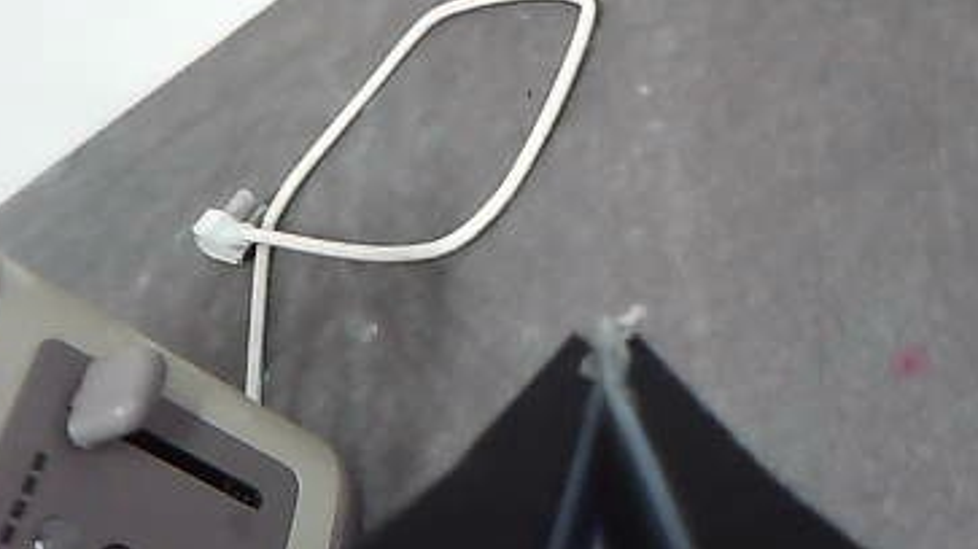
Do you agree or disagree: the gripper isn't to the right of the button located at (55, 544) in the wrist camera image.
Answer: disagree
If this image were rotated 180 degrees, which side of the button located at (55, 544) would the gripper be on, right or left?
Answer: left
